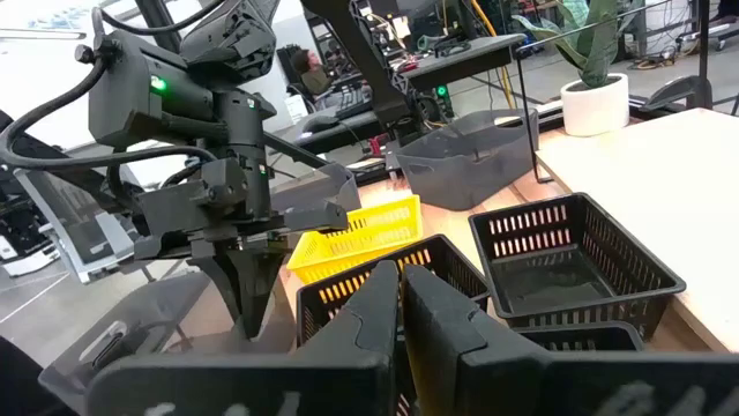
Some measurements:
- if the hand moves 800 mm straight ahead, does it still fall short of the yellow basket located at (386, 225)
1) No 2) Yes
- 1
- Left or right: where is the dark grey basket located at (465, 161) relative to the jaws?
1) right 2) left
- 1
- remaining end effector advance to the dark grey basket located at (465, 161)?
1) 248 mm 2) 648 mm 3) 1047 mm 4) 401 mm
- 4
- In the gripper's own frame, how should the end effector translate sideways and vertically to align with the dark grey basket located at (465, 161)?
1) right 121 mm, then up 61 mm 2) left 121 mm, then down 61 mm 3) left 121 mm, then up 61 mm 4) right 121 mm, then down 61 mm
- 4
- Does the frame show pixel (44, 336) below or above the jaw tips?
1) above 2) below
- 2
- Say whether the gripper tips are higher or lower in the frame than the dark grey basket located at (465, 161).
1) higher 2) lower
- 2
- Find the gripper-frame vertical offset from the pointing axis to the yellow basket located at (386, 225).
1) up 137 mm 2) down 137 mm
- 2
